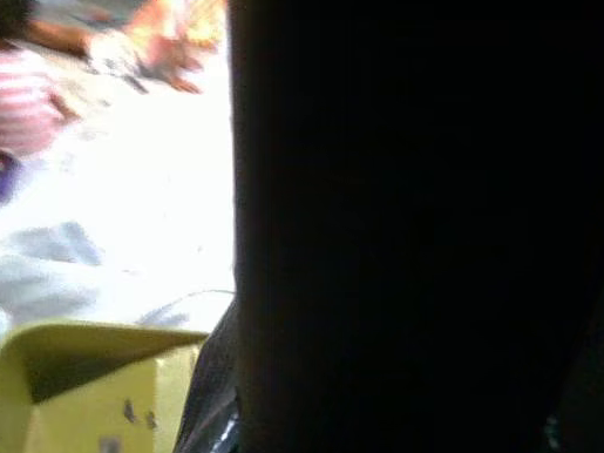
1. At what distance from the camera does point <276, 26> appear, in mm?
62 millimeters.
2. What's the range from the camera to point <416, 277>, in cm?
6.5 centimeters.
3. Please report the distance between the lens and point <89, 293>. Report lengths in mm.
1004 millimeters.
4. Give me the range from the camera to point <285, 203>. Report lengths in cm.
6.6 centimeters.
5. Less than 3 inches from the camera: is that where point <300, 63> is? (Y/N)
Y.
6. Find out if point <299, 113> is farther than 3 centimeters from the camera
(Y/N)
Y.
